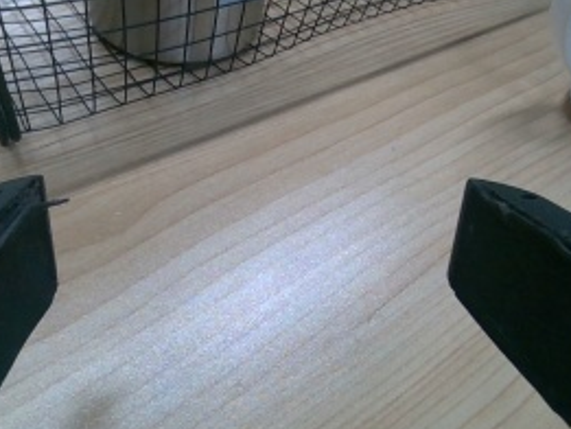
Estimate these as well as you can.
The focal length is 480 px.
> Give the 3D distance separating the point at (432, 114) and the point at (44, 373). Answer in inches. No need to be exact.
about 8 in
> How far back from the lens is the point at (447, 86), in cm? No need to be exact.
about 25 cm
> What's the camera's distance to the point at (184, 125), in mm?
about 198 mm
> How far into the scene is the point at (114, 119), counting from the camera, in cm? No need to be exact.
about 19 cm
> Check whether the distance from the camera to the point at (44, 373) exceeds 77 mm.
yes
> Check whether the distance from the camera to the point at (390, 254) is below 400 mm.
yes
